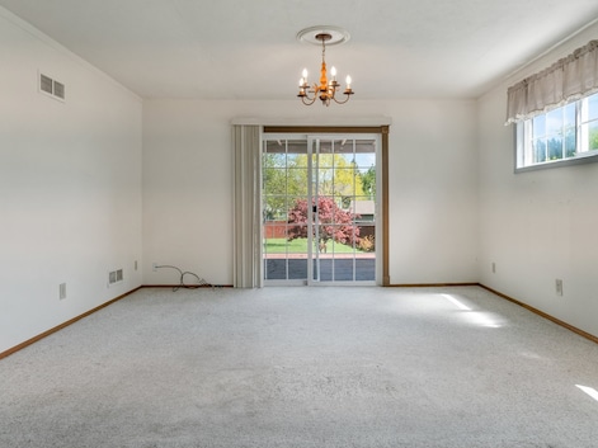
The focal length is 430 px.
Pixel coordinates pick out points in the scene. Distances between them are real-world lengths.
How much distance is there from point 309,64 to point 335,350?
2.78 m

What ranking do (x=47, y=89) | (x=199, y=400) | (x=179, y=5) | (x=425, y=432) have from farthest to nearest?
(x=47, y=89)
(x=179, y=5)
(x=199, y=400)
(x=425, y=432)

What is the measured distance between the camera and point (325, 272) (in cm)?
592

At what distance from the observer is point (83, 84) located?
4.32m

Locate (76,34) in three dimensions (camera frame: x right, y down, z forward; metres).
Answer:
(-1.86, -1.59, 3.61)

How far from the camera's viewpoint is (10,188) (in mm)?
3309

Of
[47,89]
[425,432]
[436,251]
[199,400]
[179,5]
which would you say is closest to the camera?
[425,432]

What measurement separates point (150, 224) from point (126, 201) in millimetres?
561

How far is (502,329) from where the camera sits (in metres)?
3.80

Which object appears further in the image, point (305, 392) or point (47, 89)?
point (47, 89)

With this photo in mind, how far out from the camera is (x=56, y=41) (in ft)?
12.3

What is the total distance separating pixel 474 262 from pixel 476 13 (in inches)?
142

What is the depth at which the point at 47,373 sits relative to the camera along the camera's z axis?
294cm

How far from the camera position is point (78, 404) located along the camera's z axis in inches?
97.7

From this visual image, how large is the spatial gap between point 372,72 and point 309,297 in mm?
2700

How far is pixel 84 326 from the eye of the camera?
405 cm

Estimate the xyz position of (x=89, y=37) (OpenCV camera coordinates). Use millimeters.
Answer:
(-1784, -1596, 3665)

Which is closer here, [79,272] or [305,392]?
[305,392]

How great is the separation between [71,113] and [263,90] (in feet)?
7.09

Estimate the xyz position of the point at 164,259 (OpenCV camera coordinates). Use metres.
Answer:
(-1.82, 0.48, 5.90)

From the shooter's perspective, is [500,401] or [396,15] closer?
[500,401]

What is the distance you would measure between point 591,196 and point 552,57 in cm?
144

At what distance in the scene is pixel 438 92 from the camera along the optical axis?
5374 mm
